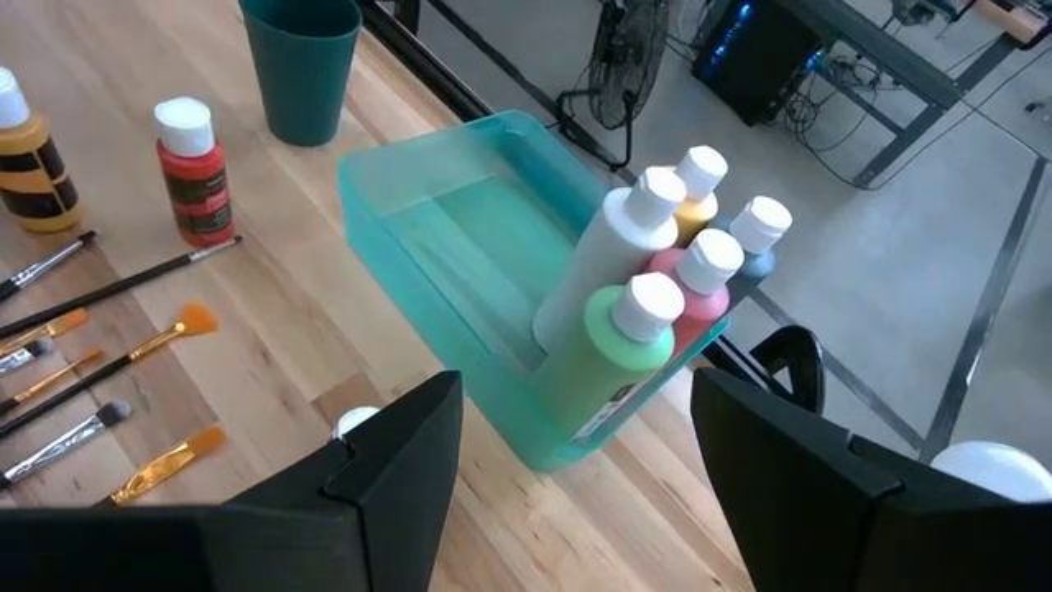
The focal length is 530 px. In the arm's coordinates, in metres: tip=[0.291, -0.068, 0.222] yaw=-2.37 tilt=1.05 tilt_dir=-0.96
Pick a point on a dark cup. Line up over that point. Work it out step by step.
Dark cup: at (304, 66)
Going straight down, the gripper lands at: (435, 589)
Error right in the picture ≈ -0.144 m
Error up in the picture ≈ 0.311 m
Picture right, in the arm's axes = (cos(yaw), sin(yaw)) = (cos(-2.37), sin(-2.37)) = (-0.717, -0.697)
Picture up, in the arm's axes = (-sin(yaw), cos(yaw)) = (0.697, -0.717)
Move = error right × picture right + error up × picture up = -0.144 × (-0.717, -0.697) + 0.311 × (0.697, -0.717) = (0.320, -0.123) m
Goal = tip + move = (0.291, -0.068) + (0.320, -0.123) = (0.611, -0.191) m
Distance to move = √(0.320² + (-0.123)²) = 0.343 m
Lined up already (within 0.02 m)? 0.343 ≥ 0.02, so no
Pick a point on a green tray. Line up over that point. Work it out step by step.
Green tray: at (438, 231)
Going straight down, the gripper lands at: (435, 589)
Error right in the picture ≈ -0.030 m
Error up in the picture ≈ 0.261 m
Picture right, in the arm's axes = (cos(yaw), sin(yaw)) = (cos(-2.37), sin(-2.37)) = (-0.717, -0.697)
Picture up, in the arm's axes = (-sin(yaw), cos(yaw)) = (0.697, -0.717)
Move = error right × picture right + error up × picture up = -0.030 × (-0.717, -0.697) + 0.261 × (0.697, -0.717) = (0.203, -0.166) m
Goal = tip + move = (0.291, -0.068) + (0.203, -0.166) = (0.494, -0.234) m
Distance to move = √(0.203² + (-0.166)²) = 0.262 m
Lined up already (within 0.02 m)? 0.262 ≥ 0.02, so no
